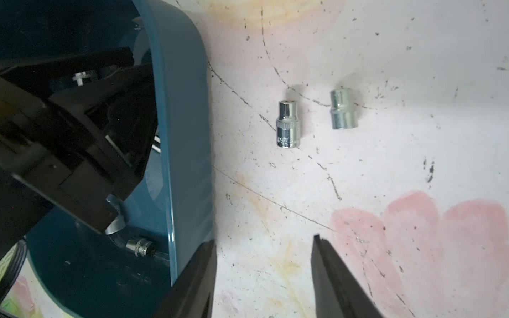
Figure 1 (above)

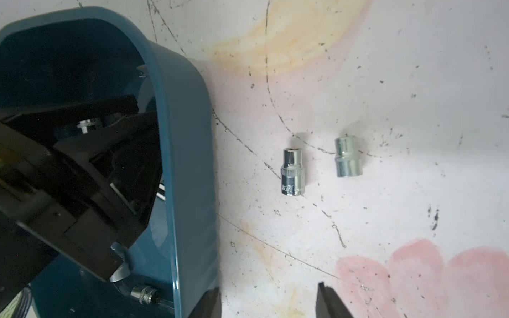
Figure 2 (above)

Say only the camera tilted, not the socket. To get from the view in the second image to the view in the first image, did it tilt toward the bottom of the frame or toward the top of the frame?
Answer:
toward the bottom of the frame
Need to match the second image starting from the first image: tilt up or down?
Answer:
up
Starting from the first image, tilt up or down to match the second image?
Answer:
up
